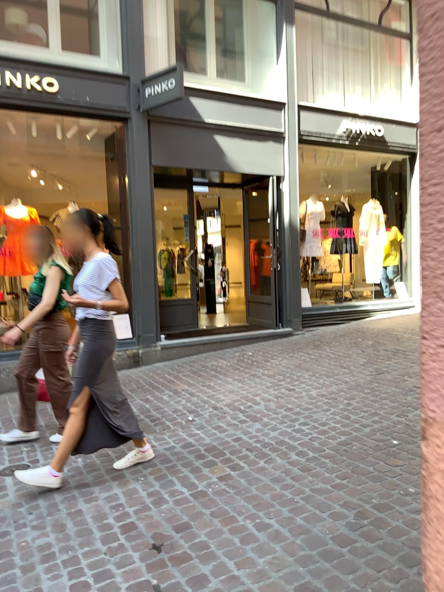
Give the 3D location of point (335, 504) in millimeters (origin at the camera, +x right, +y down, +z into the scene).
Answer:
(562, 1049, 2463)

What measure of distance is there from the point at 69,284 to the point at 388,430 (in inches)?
96.3

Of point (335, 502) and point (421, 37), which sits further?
point (335, 502)

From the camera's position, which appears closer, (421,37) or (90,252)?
(421,37)

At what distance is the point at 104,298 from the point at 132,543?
53.4 inches

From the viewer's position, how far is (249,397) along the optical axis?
14.5 ft

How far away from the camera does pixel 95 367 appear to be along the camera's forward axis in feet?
9.81

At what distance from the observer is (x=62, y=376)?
147 inches

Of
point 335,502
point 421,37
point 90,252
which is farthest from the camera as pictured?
point 90,252

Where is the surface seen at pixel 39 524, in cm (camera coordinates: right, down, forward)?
(-96, 120, 257)

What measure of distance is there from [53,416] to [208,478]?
164cm

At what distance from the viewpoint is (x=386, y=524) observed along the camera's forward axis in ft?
7.36

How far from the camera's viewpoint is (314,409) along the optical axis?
3934 millimetres

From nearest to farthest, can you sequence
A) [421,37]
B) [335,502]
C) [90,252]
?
[421,37], [335,502], [90,252]

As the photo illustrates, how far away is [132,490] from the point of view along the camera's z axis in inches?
112

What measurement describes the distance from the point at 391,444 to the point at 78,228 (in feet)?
7.72

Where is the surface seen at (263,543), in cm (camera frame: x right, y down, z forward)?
(18, 111, 220)

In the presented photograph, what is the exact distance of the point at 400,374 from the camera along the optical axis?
465 centimetres

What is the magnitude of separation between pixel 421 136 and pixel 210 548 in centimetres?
209

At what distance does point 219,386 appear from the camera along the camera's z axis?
4.93 metres

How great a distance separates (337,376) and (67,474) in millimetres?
2737

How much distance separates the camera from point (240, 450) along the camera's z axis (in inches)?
128
